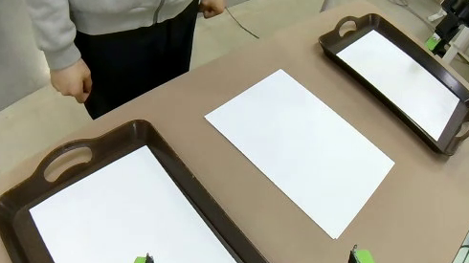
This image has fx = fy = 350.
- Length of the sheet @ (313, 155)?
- roughly 29.7 cm
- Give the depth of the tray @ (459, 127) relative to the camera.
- roughly 70.1 cm
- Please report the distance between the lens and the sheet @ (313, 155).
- roughly 58.9 cm
